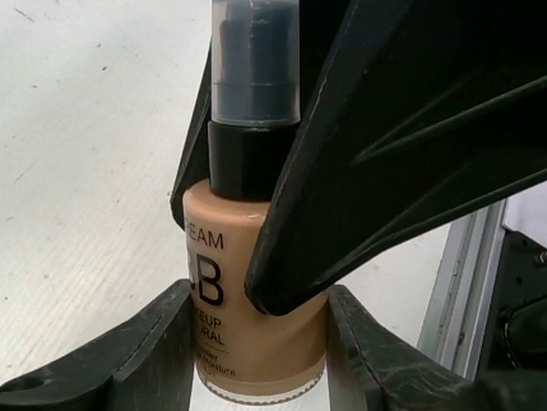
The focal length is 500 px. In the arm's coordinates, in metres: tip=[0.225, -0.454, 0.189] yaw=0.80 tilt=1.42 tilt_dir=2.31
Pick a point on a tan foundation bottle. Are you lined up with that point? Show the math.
Tan foundation bottle: at (256, 358)
Spot straight below the gripper: (261, 294)
Error right in the picture ≈ -0.006 m
Error up in the picture ≈ -0.024 m
Picture right, in the arm's axes = (cos(yaw), sin(yaw)) = (cos(0.80), sin(0.80)) = (0.697, 0.717)
Picture up, in the arm's axes = (-sin(yaw), cos(yaw)) = (-0.717, 0.697)
Move = error right · picture right + error up · picture up = -0.006 · (0.697, 0.717) + (-0.024) · (-0.717, 0.697) = (0.013, -0.021) m
Target = tip + move = (0.225, -0.454) + (0.013, -0.021) = (0.238, -0.475) m
Length of the move = √(0.013² + (-0.021)²) = 0.025 m
Lined up (within 0.02 m)? 0.025 ≥ 0.02, so no
